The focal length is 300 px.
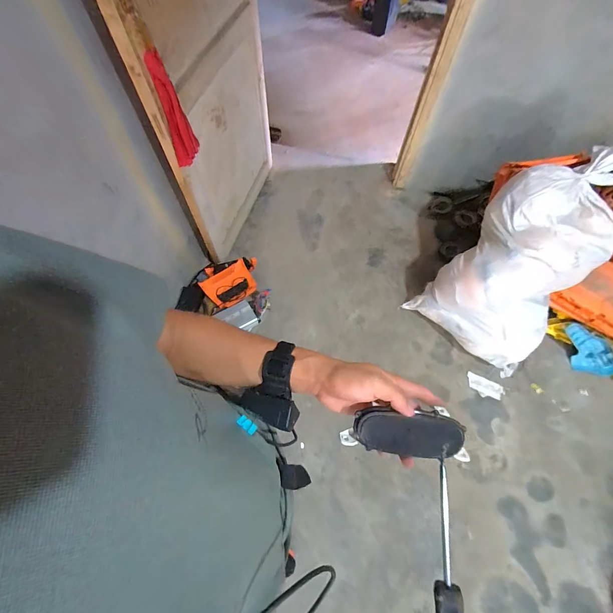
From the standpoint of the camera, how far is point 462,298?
1273 mm

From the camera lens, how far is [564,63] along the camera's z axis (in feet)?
3.879

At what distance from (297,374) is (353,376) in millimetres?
68

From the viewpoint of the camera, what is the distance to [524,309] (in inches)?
48.23

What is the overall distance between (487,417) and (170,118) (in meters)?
1.685

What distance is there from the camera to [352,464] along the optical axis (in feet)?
4.200

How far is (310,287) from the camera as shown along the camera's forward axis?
66.31 inches

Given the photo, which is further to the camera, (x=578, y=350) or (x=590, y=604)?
(x=578, y=350)

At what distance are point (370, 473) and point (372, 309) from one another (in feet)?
2.452

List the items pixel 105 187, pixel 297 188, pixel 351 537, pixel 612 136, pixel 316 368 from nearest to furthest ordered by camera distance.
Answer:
pixel 316 368 → pixel 105 187 → pixel 351 537 → pixel 612 136 → pixel 297 188

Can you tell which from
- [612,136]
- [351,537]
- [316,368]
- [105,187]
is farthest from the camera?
[612,136]

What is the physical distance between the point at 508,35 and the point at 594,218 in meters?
0.751

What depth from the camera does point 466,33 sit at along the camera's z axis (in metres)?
1.147

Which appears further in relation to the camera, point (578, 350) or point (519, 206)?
point (578, 350)

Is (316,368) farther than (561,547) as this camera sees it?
No

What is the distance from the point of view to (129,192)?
3.562ft

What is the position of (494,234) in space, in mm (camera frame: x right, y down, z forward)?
(733, -282, 1187)

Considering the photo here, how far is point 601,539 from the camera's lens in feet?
3.579

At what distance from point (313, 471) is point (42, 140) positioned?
1.494 m

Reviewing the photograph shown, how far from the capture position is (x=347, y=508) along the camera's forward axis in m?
1.218

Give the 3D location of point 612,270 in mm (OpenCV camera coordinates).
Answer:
(1308, -153, 1301)

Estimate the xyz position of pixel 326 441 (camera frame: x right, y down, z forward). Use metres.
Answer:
(0.085, 0.570, 1.281)

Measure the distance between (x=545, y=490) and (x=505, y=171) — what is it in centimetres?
130.7
